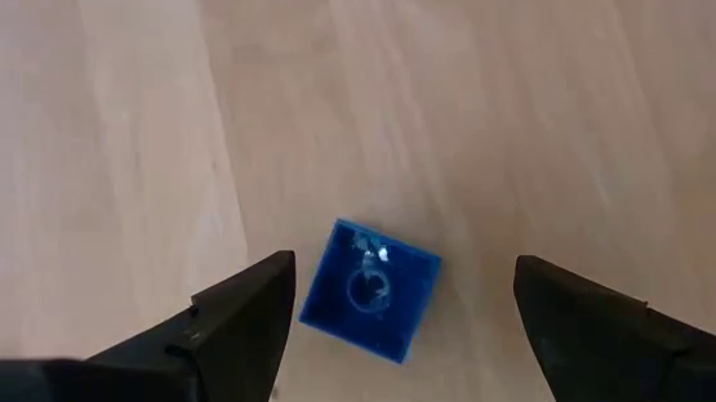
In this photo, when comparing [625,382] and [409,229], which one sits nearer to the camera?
[625,382]

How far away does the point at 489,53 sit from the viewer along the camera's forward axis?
0.138 meters

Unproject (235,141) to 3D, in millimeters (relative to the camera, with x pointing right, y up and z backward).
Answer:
(-43, 21, -149)

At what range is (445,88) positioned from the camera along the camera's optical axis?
14.0 centimetres

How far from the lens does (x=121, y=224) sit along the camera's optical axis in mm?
154

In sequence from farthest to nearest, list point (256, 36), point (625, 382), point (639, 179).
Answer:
1. point (256, 36)
2. point (639, 179)
3. point (625, 382)

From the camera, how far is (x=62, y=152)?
15.9cm

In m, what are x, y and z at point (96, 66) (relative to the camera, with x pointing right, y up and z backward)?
(-0.098, 0.051, -0.159)

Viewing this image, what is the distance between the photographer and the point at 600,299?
0.246 feet

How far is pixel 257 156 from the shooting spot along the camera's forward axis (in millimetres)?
148

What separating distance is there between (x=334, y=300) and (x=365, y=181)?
0.041 m

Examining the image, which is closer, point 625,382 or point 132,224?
point 625,382

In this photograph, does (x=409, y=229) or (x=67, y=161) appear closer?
(x=409, y=229)

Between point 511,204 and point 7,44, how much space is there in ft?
0.651

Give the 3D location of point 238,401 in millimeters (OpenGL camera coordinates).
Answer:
(-20, -34, -72)

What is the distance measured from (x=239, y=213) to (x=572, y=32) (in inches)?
5.03

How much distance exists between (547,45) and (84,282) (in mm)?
183

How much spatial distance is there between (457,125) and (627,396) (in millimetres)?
92

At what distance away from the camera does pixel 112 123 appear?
0.157 metres

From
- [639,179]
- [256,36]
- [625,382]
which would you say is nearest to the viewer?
[625,382]

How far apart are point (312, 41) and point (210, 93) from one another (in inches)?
1.62

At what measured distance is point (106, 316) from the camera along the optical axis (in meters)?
0.152

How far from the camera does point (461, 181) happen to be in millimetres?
137
